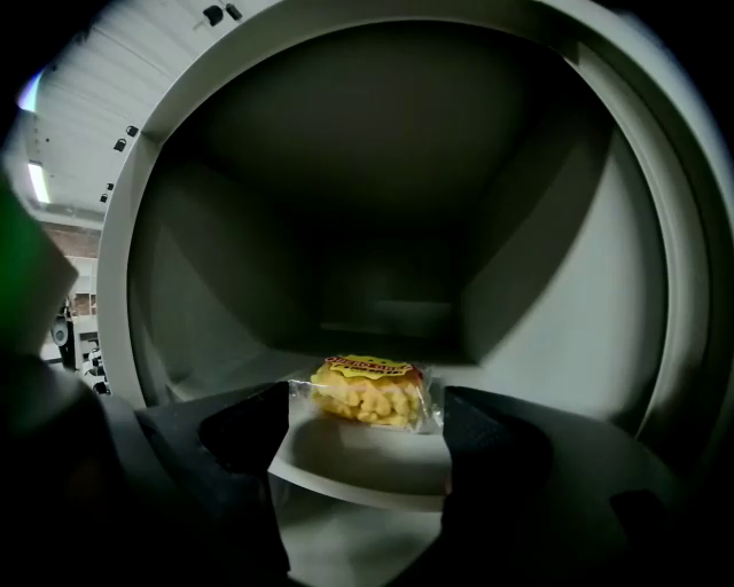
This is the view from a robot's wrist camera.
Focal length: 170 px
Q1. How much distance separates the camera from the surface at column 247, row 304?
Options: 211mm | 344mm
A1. 211mm

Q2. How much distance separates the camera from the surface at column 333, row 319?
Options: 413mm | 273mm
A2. 413mm

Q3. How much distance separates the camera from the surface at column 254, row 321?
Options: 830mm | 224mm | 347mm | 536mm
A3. 224mm

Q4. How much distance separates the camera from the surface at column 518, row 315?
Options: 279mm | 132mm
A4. 132mm

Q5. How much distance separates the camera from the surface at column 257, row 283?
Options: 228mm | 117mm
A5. 228mm

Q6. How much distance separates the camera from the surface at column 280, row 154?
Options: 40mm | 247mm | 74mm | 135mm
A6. 135mm

